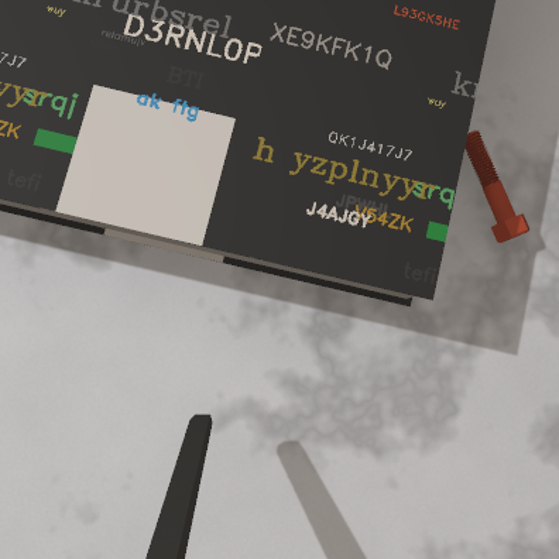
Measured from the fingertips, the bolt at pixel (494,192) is 7.3 centimetres away.
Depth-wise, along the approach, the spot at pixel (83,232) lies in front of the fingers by 5.0 centimetres.
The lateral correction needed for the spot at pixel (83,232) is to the left.
